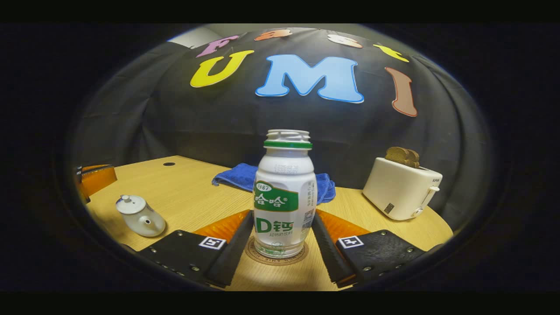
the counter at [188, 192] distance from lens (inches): 12.0
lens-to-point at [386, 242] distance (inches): 2.5
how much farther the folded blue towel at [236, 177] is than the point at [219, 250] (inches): 12.7
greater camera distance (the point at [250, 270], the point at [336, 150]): point at [336, 150]
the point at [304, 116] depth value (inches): 17.5
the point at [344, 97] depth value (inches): 15.1
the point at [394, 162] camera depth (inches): 10.1
